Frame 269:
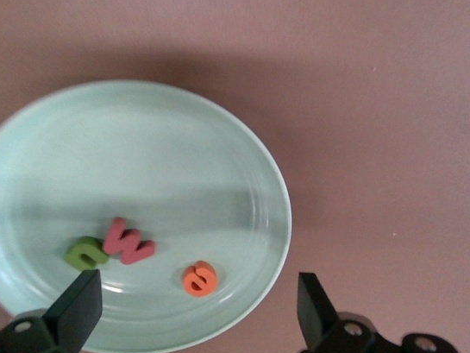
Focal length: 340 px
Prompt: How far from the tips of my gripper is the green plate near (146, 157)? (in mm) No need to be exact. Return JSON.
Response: {"answer_mm": 89}

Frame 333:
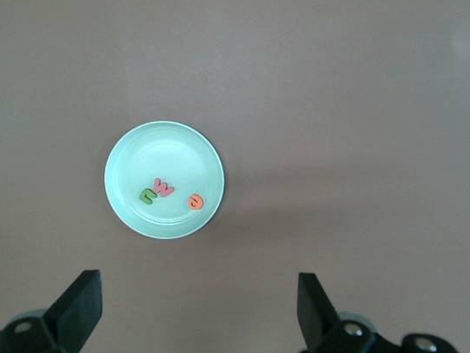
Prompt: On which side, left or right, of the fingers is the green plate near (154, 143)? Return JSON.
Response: {"answer": "left"}

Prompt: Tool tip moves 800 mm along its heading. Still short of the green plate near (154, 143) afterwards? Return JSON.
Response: {"answer": false}

